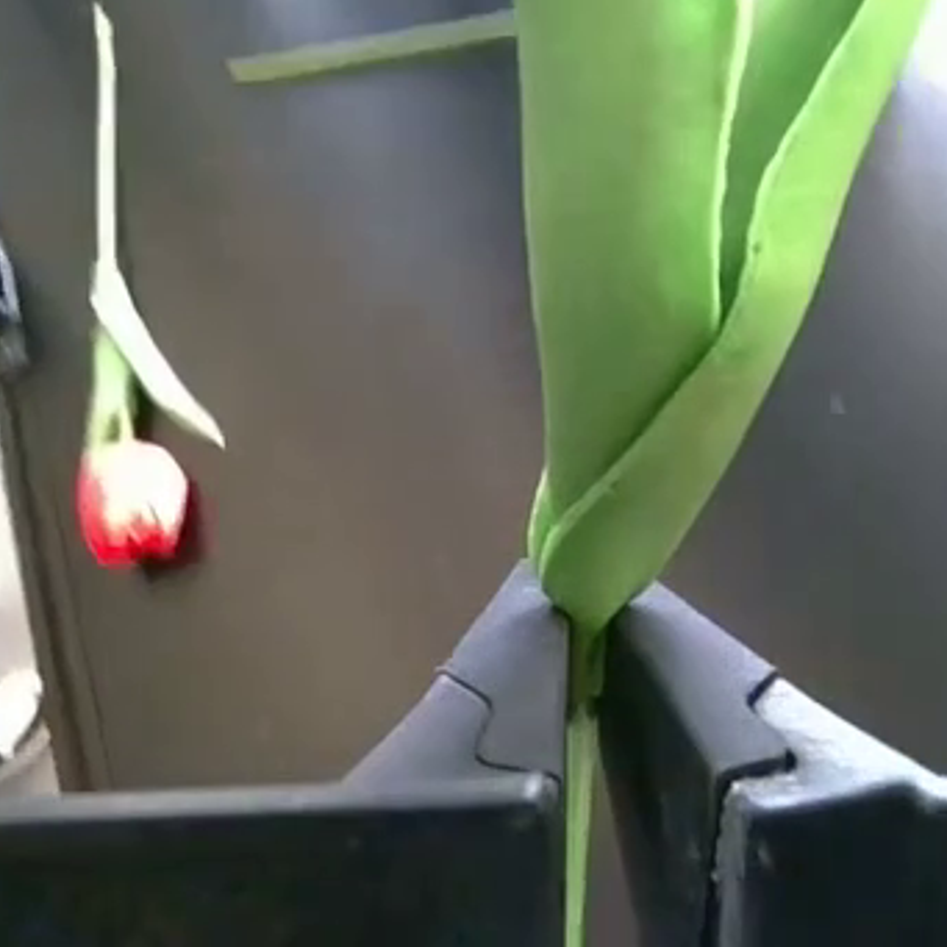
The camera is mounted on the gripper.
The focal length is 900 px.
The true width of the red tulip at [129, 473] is 4 cm.
